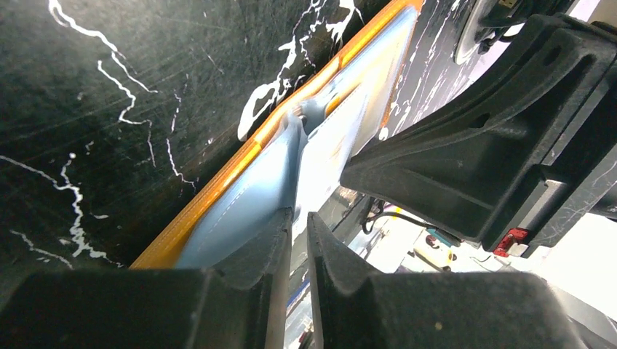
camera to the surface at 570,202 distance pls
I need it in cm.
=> 13.0 cm
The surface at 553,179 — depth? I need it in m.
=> 0.129 m
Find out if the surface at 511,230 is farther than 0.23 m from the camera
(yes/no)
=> no
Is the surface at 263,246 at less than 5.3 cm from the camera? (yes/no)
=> no
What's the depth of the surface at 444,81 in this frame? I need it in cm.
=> 35.9 cm
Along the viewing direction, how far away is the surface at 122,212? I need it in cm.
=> 7.8 cm
